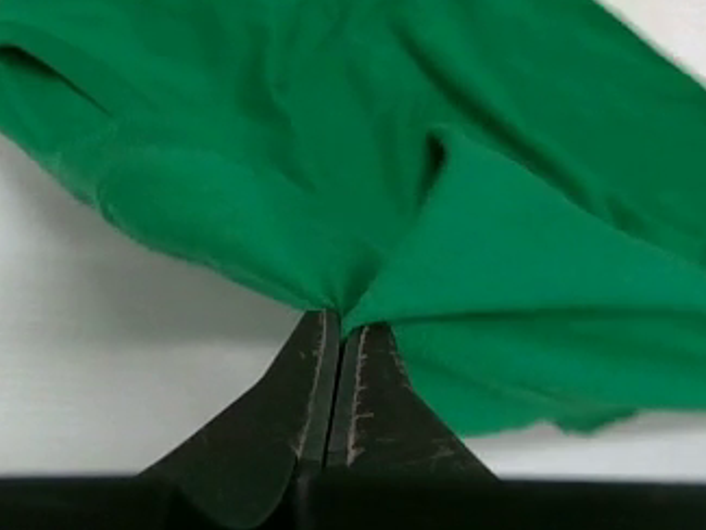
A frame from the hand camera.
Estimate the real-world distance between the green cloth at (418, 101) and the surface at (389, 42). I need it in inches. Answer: 1.2
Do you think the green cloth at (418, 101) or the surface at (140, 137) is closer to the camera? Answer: surface at (140, 137)
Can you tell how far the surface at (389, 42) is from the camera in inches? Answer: 15.1
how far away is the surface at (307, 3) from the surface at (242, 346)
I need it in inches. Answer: 6.1
